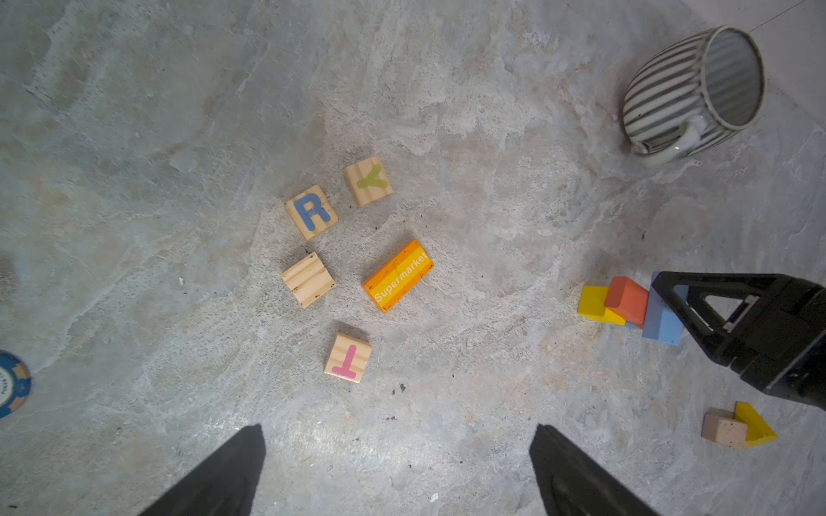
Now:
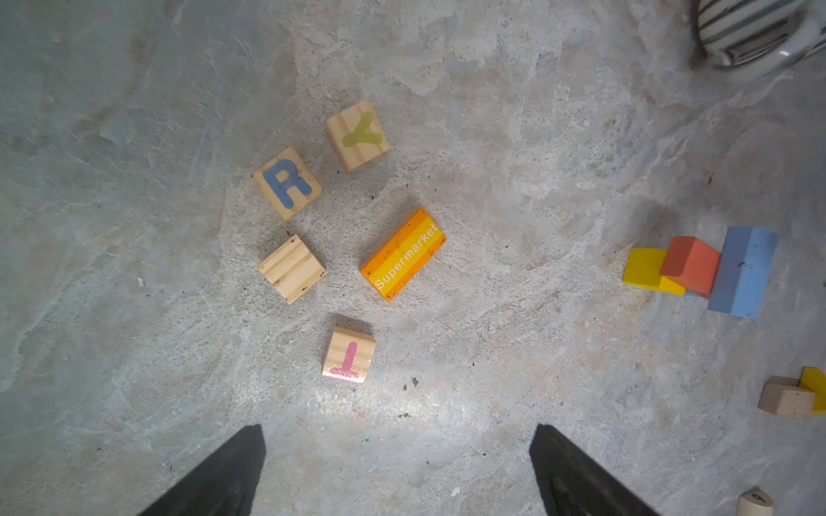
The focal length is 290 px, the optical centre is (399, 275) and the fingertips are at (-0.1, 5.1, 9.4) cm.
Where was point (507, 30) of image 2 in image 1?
[483, 114]
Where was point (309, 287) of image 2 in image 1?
[320, 295]
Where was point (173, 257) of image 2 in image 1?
[211, 263]
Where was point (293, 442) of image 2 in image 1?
[292, 436]
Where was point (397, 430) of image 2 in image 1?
[384, 432]
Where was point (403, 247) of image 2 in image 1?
[399, 269]
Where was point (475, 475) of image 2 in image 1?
[452, 482]
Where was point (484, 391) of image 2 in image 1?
[462, 401]
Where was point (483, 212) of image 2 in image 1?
[464, 247]
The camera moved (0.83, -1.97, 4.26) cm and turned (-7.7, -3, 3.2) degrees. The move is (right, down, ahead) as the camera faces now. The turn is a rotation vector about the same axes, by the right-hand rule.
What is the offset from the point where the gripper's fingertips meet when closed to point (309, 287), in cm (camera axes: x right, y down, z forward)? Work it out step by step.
Match in image 1: (320, 295)
Lens distortion: small
With the camera's turn undone = (320, 295) rotated by (7.7, 3, -3.2) degrees = (336, 260)
Shift in x = 336 - 309 = 27 px
Pixels from centre = 336 - 399 = -63 px
Depth = (focal length * move right - pixels from centre * move ahead) / shift = (290 * 0.83 - (-63) * 4.26) / 27 = (240.7 - (-268.38)) / 27 = 509.08 / 27 = 18.9 cm
Right of the camera = (x - centre x) * depth / focal length = (309 - 399) * 18.9 / 290 = -5.9 cm
Down from the camera = (y - centre y) * depth / focal length = (287 - 275) * 18.9 / 290 = 0.8 cm
Offset = (right, down, depth) - fingertips = (-5.9, 0.8, 18.9) - (-0.1, 5.1, 9.4) = (-5.8, -4.3, 9.5) cm
Would the fingertips close on that exact spot? no
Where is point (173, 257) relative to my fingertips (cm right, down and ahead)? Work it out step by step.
Match in image 1: (211, 263)
Lens distortion: small
With the camera's turn undone = (211, 263) rotated by (7.7, 3, -3.2) degrees = (228, 235)
Shift in x = 228 - 173 = 55 px
Pixels from centre = 228 - 399 = -171 px
Depth = (focal length * move right - pixels from centre * move ahead) / shift = (290 * 0.83 - (-171) * 4.26) / 55 = (240.7 - (-728.46)) / 55 = 969.16 / 55 = 17.6 cm
Right of the camera = (x - centre x) * depth / focal length = (173 - 399) * 17.6 / 290 = -13.7 cm
Down from the camera = (y - centre y) * depth / focal length = (257 - 275) * 17.6 / 290 = -1.1 cm
Offset = (right, down, depth) - fingertips = (-13.7, -1.1, 17.6) - (-0.1, 5.1, 9.4) = (-13.6, -6.2, 8.2) cm
Would the fingertips close on that exact spot? no
